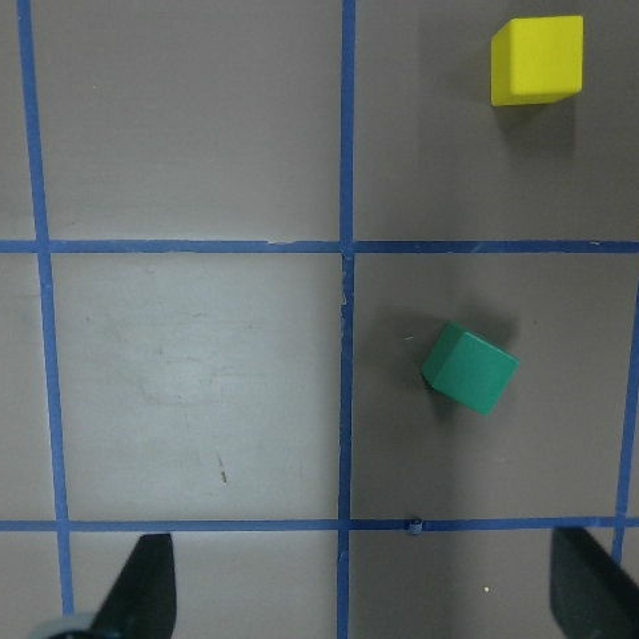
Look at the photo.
Question: Which horizontal and vertical shift centers the end effector on the yellow cube located at 538,52? Use cm. Leave out the unit. Use signs: + is right and down.
Answer: (+14.0, -20.9)

Question: How far back from the lens is the yellow cube located at 538,52? Use cm. Leave out the unit.
Answer: 41.7

Question: How far do the fingertips need to slide left or right to match up with the green cube located at 467,369? Use cm. Leave out the unit. Count right as positive.
Answer: +10.1

Question: How much more must the gripper move forward for its fingers to be level with the green cube located at 467,369? Use cm. Leave out the unit.
Answer: 29.4

